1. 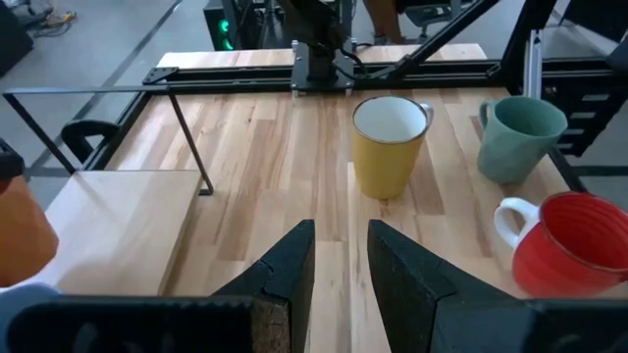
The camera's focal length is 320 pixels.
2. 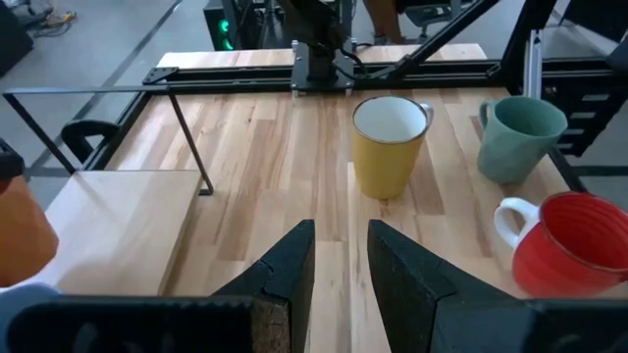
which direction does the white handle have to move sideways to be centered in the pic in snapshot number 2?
left

